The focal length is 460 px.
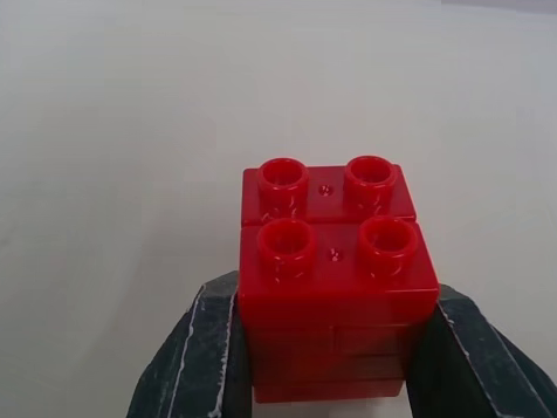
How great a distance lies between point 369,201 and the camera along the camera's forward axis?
8.1 cm

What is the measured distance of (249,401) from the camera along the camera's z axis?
73mm

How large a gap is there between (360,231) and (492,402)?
0.099 ft

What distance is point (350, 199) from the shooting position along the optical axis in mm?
83

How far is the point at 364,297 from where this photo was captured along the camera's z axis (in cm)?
7.1

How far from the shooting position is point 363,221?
0.244 feet

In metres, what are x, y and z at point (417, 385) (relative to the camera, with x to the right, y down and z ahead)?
(0.024, 0.030, 0.077)

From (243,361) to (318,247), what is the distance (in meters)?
0.022

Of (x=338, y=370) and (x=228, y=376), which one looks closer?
(x=228, y=376)

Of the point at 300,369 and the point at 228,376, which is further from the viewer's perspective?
the point at 300,369

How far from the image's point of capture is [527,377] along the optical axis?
0.199 feet

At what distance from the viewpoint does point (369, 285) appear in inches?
2.82

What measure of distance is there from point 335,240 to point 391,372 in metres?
0.027

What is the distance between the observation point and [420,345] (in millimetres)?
77

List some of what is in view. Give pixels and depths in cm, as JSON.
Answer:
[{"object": "red cube", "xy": [330, 267], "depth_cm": 7.4}]

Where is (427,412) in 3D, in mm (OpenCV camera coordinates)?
(24, 33, 72)

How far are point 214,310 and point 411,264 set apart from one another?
3.2 centimetres

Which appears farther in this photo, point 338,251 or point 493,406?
point 338,251
